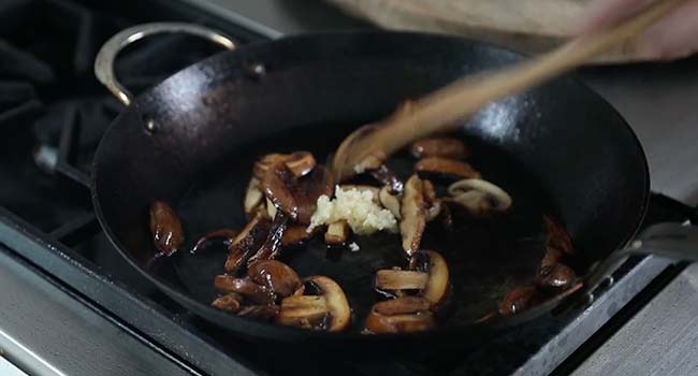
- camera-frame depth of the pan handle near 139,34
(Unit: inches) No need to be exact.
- 37 inches
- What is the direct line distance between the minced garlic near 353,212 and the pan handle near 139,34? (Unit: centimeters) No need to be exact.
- 18 centimeters
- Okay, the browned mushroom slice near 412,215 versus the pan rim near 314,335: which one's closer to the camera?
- the pan rim
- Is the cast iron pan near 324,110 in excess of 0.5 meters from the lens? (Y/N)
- Y
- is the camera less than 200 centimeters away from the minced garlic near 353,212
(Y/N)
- Y
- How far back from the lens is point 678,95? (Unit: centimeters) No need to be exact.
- 103 centimeters
